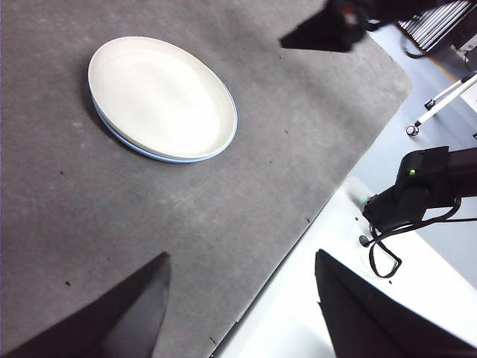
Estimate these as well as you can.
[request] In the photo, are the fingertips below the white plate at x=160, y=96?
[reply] Yes.
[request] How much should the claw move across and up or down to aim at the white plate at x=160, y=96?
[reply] Roughly 12.2 cm left and 1.2 cm up.
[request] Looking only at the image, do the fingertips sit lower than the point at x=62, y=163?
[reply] Yes.
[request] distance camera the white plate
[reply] Around 49.0 cm.
